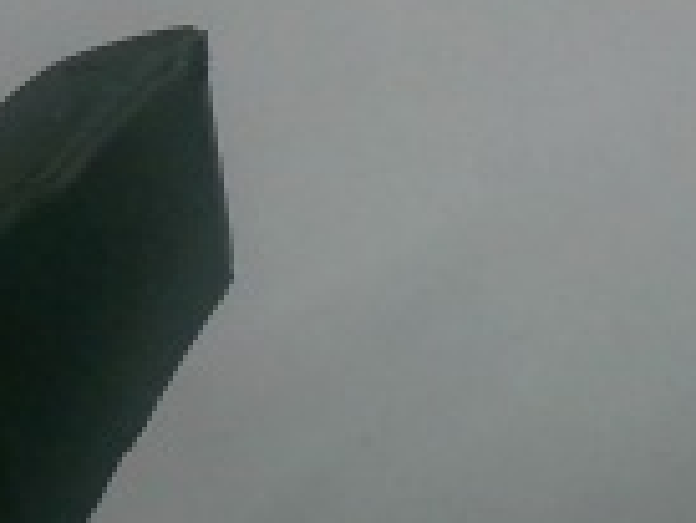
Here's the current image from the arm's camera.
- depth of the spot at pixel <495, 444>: 15.4 cm
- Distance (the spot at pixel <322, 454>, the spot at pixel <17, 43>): 11.2 cm
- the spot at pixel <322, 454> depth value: 15.9 cm
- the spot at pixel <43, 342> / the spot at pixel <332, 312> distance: 9.5 cm
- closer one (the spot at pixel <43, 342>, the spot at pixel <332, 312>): the spot at pixel <43, 342>
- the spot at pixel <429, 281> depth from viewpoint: 17.2 cm
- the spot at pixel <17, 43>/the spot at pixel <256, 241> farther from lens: the spot at pixel <17, 43>
